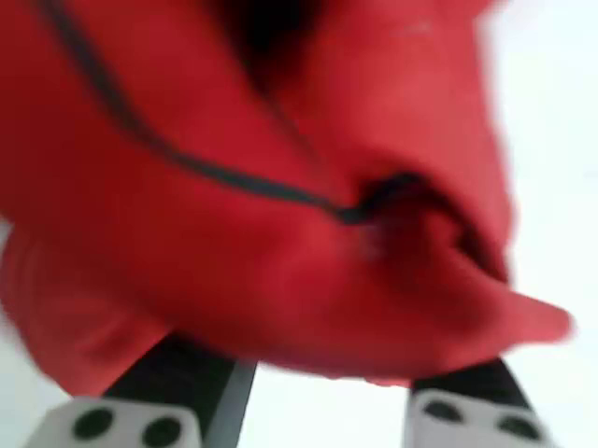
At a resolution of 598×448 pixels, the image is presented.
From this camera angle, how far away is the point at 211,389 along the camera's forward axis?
0.279 feet

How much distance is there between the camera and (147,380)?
8.5 cm

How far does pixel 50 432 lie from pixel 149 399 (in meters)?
0.016

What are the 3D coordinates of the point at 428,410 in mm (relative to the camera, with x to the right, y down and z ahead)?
(21, 33, 76)

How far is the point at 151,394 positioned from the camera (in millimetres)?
81

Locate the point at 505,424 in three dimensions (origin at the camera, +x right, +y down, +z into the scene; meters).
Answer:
(0.034, 0.035, 0.073)

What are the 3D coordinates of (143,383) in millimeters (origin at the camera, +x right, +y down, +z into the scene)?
(-33, 32, 84)

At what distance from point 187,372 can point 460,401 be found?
5.5cm

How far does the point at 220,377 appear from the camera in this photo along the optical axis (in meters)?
0.089

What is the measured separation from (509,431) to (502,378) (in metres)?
0.016

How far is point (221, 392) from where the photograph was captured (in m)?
0.084

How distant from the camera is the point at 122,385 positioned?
82mm

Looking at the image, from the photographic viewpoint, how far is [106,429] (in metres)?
0.070

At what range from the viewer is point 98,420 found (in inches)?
2.83

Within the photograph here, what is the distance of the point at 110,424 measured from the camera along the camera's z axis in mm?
71
